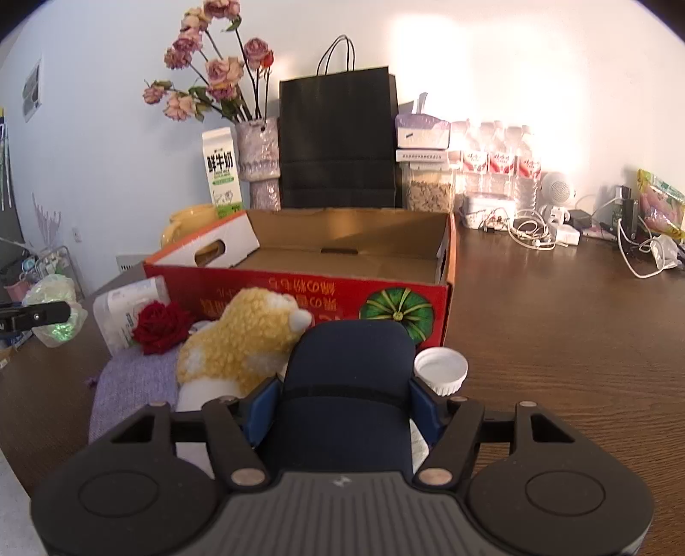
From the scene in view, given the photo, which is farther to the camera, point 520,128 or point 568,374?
point 520,128

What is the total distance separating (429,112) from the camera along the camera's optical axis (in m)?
0.495

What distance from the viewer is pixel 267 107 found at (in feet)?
2.223

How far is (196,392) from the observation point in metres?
0.171

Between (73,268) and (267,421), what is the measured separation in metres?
1.960

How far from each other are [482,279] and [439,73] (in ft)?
1.648

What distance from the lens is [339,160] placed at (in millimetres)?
609

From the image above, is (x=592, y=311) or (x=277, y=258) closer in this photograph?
(x=592, y=311)

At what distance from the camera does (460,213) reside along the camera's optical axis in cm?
59.3

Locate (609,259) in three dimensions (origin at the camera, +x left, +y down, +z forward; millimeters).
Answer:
(-495, -91, 433)

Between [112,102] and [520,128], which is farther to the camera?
[112,102]

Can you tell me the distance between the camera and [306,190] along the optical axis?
0.662 metres

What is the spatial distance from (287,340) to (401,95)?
65.6cm

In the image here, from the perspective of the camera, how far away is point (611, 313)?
289 mm

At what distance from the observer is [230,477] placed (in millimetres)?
54

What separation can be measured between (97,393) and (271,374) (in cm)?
17.2

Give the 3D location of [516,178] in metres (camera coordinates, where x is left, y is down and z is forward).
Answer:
(-0.370, -0.279, 0.568)
